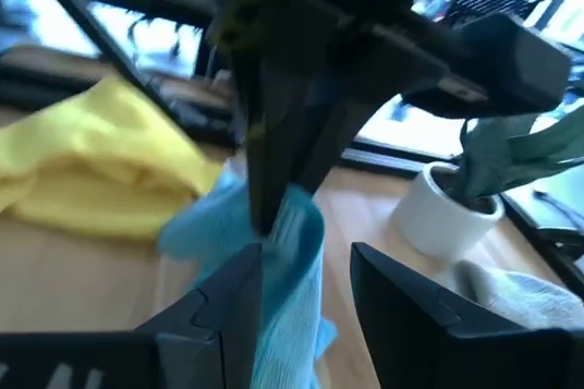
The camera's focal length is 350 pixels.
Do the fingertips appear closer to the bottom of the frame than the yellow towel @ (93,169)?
Yes.
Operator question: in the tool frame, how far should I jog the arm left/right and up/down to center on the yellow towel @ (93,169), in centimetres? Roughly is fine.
Aligning the claw with the yellow towel @ (93,169) in gripper coordinates takes 18 cm left and 4 cm down.
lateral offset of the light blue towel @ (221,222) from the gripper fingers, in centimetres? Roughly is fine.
For the fingers to line up with the light blue towel @ (221,222), the hand should shift 3 cm left.
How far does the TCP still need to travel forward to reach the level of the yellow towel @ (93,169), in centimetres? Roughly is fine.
For the fingertips to be even with the yellow towel @ (93,169), the arm must advance 23 cm.
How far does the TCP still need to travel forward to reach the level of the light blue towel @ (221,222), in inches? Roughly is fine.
Along the tool axis, the light blue towel @ (221,222) sits beyond the tool tip by 2 in.
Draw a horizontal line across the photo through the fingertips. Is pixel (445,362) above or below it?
Pixel (445,362) appears below the fingertips in the photo.
